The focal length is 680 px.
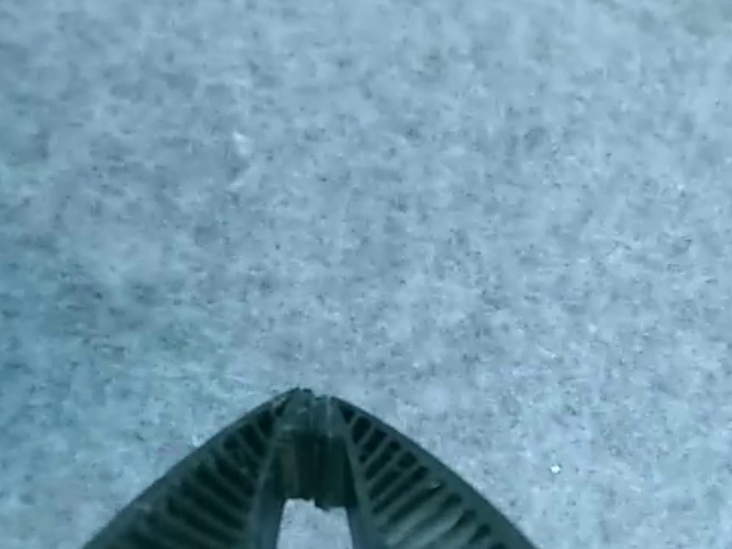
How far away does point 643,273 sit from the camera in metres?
0.171

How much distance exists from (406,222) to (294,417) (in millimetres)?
62

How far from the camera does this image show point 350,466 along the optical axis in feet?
0.345

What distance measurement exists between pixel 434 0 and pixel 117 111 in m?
0.078

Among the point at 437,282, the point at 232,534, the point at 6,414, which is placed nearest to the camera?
the point at 232,534

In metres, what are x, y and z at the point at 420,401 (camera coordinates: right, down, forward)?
(0.013, 0.029, 0.158)

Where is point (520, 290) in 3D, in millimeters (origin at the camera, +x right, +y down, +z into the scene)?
(37, 4, 163)

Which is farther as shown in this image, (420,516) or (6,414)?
(6,414)

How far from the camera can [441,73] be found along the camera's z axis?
0.535ft

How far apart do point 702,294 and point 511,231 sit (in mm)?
54

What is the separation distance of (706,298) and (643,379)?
0.028m

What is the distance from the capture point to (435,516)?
94mm

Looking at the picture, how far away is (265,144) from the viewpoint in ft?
0.499

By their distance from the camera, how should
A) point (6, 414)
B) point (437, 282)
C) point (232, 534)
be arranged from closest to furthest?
point (232, 534) → point (6, 414) → point (437, 282)

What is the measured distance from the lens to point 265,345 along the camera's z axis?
0.151 m

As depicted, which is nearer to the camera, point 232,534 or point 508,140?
point 232,534

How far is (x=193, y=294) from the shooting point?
0.147m

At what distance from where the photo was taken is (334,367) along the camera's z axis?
154 mm

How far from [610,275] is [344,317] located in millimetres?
67

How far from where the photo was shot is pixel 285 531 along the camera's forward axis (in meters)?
0.148

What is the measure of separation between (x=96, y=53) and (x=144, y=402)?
0.244ft

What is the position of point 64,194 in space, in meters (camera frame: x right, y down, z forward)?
(-0.063, -0.016, 0.143)

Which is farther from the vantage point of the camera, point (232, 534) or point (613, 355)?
point (613, 355)
